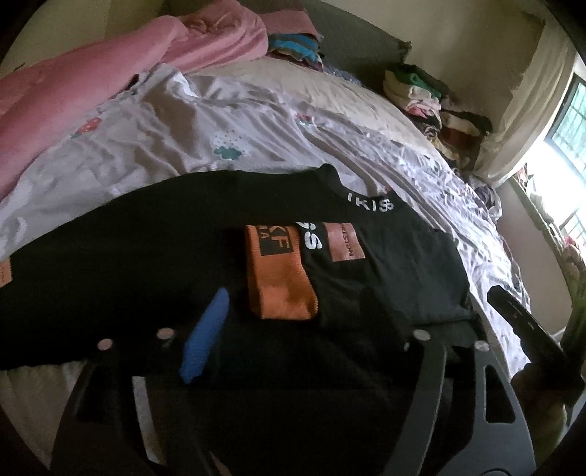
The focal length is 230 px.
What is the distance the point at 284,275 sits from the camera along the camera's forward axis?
0.187 m

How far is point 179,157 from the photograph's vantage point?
0.233m

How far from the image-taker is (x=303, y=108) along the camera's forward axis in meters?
0.508

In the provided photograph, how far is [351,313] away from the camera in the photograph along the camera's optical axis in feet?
0.589

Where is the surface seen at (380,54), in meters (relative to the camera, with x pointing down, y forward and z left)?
(-1.529, 1.365, -0.747)

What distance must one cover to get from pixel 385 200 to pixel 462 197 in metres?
0.516

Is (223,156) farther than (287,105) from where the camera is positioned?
No

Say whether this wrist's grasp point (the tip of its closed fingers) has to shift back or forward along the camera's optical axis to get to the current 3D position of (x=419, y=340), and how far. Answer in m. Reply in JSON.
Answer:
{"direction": "back", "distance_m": 0.061}

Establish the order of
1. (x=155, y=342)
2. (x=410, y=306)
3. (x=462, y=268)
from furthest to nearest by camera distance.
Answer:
(x=462, y=268) > (x=410, y=306) > (x=155, y=342)

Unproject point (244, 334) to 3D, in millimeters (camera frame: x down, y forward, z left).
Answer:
(72, 146, 34)

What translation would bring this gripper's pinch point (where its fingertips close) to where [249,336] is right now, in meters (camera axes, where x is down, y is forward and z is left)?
(0.039, 0.016, 0.031)

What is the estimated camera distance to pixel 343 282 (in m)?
0.202

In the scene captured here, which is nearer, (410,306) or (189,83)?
(410,306)

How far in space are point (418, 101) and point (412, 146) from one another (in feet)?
2.884

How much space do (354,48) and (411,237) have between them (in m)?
1.876

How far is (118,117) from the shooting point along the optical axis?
27.6cm

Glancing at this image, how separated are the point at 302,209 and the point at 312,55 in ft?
4.928

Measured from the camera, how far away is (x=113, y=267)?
13.3 cm

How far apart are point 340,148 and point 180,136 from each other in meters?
0.295

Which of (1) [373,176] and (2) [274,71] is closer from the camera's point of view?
(1) [373,176]

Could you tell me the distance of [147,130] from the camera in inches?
10.84

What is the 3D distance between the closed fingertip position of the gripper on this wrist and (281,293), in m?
0.046

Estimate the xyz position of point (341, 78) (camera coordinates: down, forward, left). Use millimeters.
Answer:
(-1111, 1322, -347)

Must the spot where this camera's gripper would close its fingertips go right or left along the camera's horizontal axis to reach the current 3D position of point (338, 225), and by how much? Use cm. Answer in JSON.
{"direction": "right", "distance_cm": 5.1}

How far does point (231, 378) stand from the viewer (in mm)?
123

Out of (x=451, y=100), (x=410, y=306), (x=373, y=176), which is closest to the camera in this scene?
(x=410, y=306)

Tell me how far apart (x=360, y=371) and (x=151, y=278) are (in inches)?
7.09
